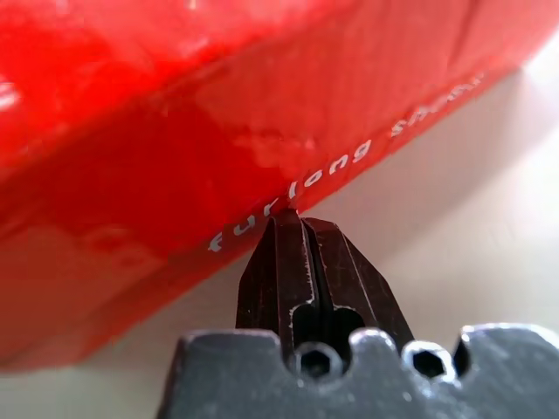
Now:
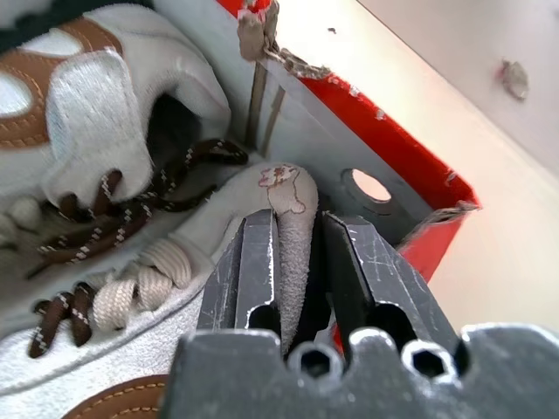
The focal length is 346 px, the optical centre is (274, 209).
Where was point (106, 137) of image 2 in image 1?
out of view
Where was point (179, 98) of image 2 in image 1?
out of view
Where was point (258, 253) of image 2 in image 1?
moved
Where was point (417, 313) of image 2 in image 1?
on the gripper
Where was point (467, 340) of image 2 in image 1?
on the gripper
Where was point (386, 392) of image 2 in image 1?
on the gripper
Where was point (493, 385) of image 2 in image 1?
on the gripper
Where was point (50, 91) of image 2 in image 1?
out of view
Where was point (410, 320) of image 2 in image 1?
on the gripper
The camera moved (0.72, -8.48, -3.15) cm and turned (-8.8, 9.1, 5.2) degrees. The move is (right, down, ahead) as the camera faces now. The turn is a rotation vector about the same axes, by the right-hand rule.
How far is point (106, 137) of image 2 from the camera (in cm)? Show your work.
Match in image 1: out of view, so can't triangulate
Estimated depth ≈ 11.0 cm
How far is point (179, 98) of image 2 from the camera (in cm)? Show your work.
Match in image 1: out of view, so can't triangulate
Estimated depth ≈ 13.3 cm
